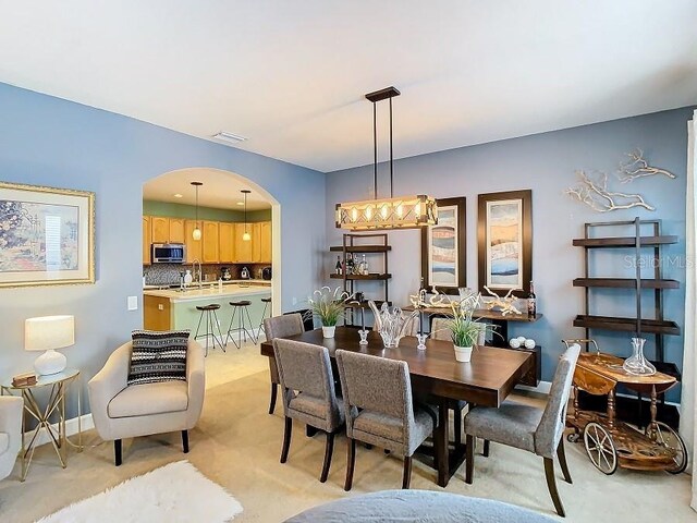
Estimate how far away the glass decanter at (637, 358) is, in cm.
266.6
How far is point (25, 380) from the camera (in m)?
2.621
